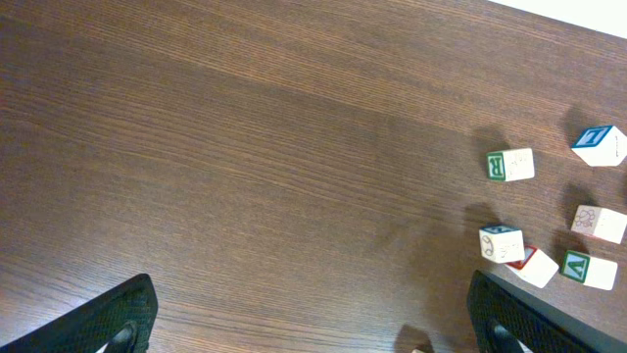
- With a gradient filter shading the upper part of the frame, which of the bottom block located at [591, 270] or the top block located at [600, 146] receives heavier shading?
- the top block
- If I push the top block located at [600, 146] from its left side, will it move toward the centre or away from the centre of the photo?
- away from the centre
